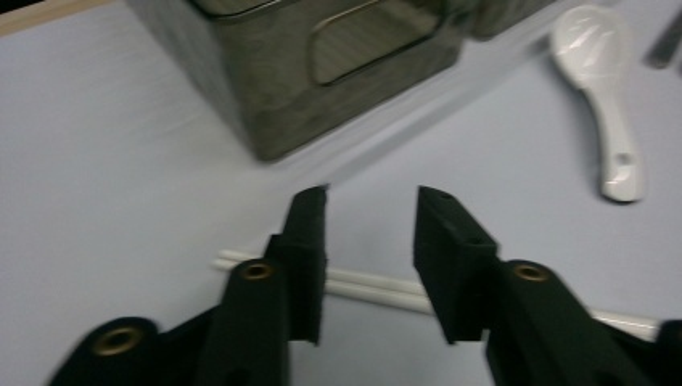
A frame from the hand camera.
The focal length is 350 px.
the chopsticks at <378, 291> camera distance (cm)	14.8
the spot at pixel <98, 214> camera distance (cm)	17.3
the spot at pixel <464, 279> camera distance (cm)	7.6
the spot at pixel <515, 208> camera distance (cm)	16.8
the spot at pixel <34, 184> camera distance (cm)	18.5
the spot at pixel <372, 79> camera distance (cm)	18.5
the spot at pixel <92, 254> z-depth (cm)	16.2
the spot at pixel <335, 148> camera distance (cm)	19.2
